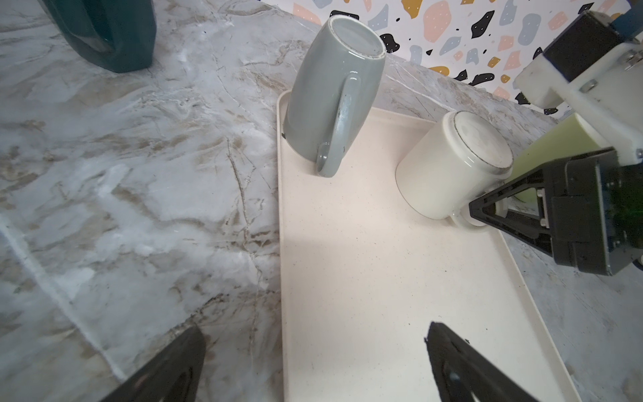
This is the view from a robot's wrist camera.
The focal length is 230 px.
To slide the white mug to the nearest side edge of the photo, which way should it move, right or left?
right

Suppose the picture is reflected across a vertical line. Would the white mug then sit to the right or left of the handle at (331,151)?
left

